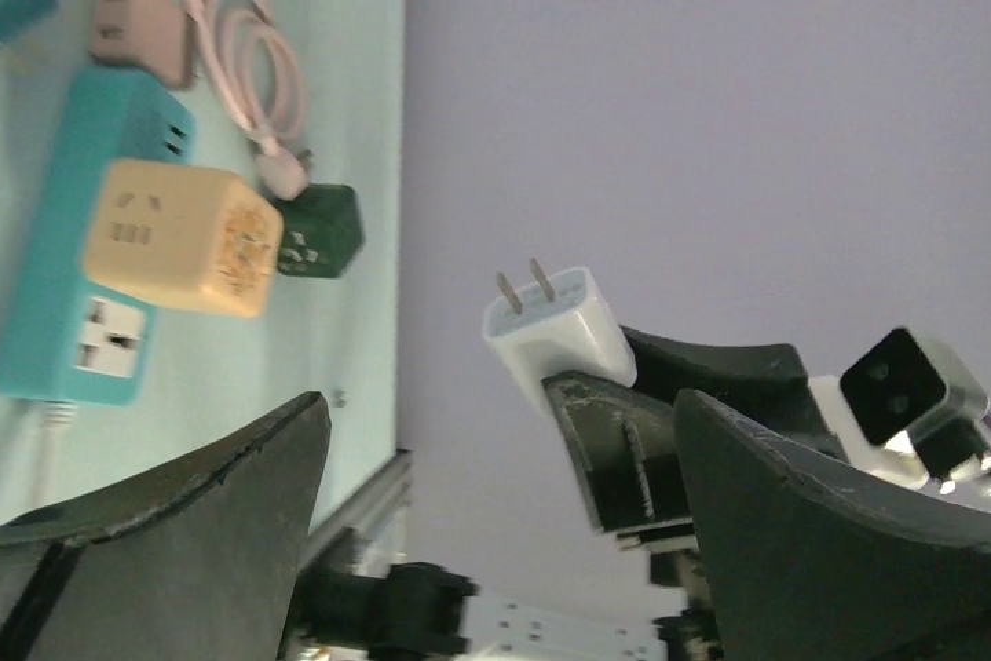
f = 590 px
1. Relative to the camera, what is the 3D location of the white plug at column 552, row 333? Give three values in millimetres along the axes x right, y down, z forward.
(14, 1, 198)
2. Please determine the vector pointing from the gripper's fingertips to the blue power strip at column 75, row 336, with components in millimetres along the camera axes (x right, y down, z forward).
(-185, -16, 103)
